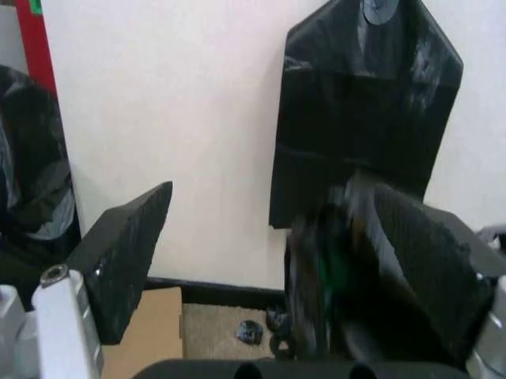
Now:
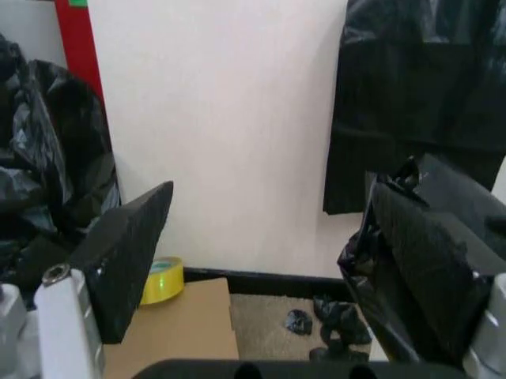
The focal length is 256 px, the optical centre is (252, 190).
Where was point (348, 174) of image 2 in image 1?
[291, 190]
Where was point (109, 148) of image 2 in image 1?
[65, 154]
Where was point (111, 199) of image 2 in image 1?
[65, 205]
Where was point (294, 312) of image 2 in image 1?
[246, 322]
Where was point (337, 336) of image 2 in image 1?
[286, 347]
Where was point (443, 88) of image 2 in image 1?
[374, 116]
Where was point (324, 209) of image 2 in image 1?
[270, 223]
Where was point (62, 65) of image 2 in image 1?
[22, 70]
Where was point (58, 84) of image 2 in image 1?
[16, 89]
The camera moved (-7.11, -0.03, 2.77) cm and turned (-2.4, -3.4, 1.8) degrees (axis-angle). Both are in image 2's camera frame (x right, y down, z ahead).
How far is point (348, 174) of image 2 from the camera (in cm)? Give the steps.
In image 1: (291, 190)
Lens distortion: small
Without the rotation = (291, 190) rotated by (2.4, 3.4, -1.8) degrees = (307, 178)
Parallax in x = 307 - 348 = -41 px
Pixels from centre = 307 - 252 = 55 px
Depth = (focal length · move right - pixels from centre · move ahead) / parallax = (256 · (-7.11) - 55 · 2.77) / (-41) = (-1820.16 - 152.35) / (-41) = -1972.51 / (-41) = 48.1 cm
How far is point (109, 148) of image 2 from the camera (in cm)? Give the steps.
In image 1: (65, 154)
Lens distortion: small, but non-square pixels can throw off triangulation
Depth ≈ 55.5 cm
